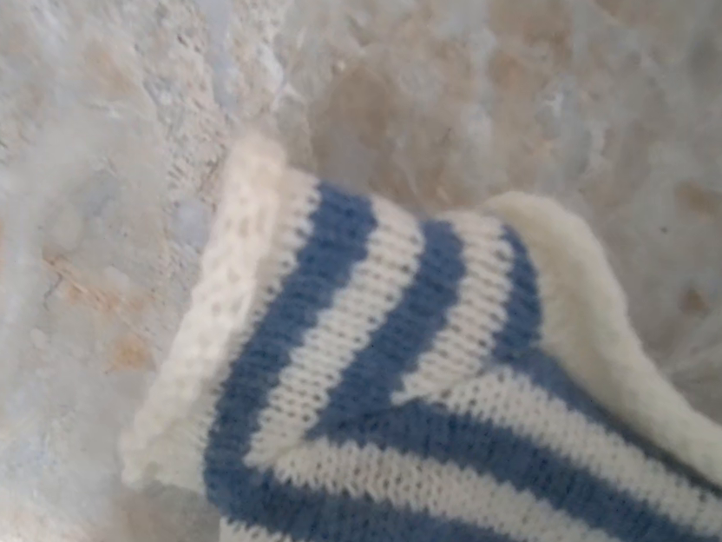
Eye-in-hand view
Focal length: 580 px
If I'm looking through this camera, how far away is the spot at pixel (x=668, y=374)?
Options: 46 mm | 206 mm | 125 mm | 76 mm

125 mm

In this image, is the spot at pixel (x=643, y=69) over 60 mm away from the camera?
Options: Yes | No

Yes

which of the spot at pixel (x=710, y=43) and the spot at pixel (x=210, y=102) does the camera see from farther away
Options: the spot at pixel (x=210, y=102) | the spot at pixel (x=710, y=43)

the spot at pixel (x=710, y=43)

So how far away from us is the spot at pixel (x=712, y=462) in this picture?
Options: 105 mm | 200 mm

105 mm

